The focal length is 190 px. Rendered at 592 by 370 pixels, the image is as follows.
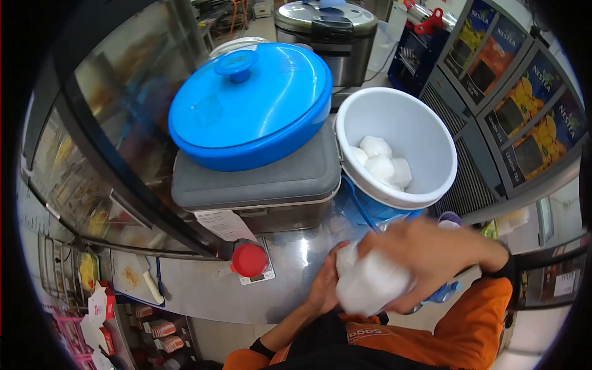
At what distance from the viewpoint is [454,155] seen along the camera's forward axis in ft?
0.939

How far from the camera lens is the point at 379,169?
43.0 centimetres

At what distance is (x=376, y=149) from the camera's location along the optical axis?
0.466 meters

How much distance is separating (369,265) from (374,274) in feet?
0.034

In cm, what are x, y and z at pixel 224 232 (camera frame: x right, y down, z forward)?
(-14.8, 8.5, 31.3)

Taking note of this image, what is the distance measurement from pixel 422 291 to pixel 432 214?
55.9 centimetres

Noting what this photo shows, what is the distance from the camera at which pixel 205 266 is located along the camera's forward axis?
0.483 metres

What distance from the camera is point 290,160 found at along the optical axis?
227 mm

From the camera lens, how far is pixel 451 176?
27.1cm

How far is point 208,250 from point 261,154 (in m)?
0.288

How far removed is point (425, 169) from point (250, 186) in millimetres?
409

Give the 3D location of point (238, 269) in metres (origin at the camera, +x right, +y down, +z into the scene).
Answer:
(-0.180, 0.221, 0.444)

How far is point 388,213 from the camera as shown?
37.0 cm

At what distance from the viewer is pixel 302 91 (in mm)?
214

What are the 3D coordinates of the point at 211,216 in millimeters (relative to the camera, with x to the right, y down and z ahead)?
(-138, 43, 247)

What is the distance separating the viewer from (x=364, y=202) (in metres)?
0.333
